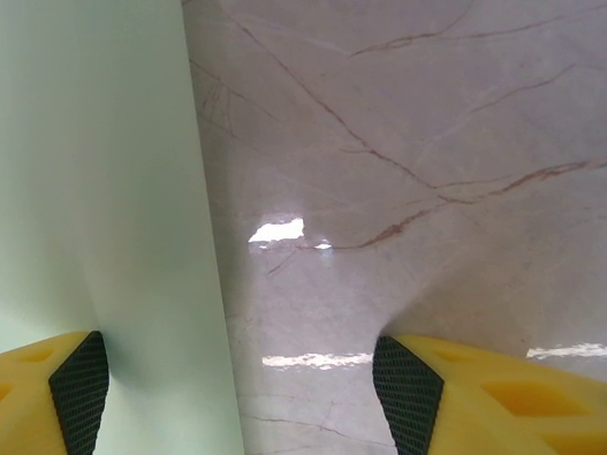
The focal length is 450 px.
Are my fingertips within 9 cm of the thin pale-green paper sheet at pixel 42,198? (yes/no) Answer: Yes
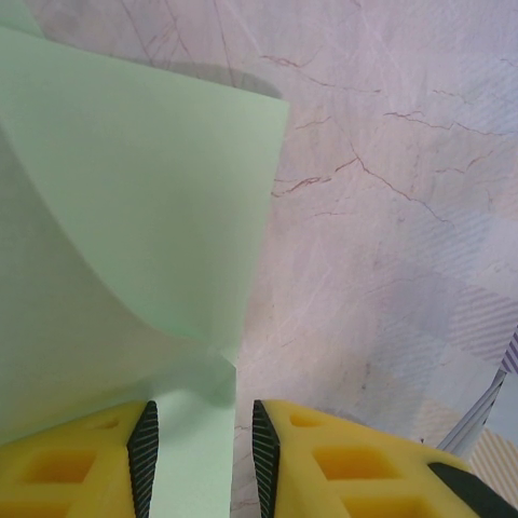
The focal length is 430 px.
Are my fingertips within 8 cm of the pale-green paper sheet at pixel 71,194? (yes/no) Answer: Yes
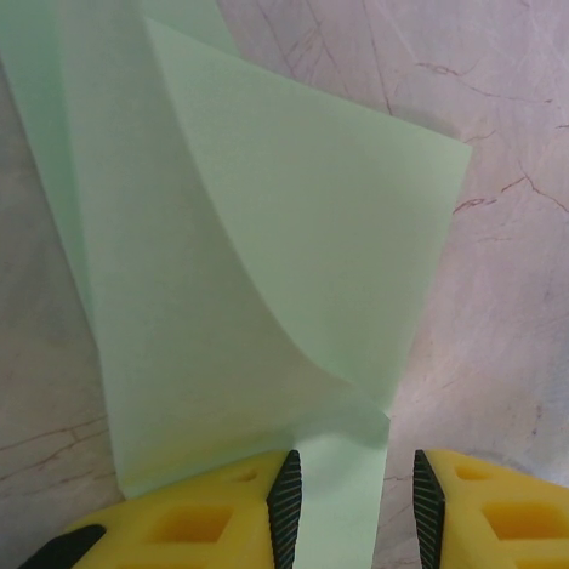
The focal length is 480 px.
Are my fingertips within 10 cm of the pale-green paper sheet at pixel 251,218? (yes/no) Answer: Yes
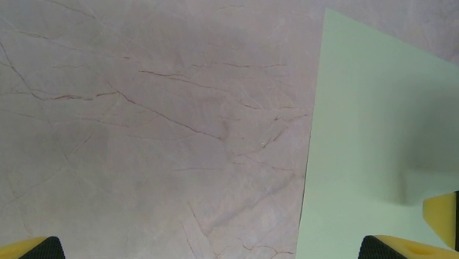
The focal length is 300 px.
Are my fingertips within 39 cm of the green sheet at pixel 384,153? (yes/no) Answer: Yes
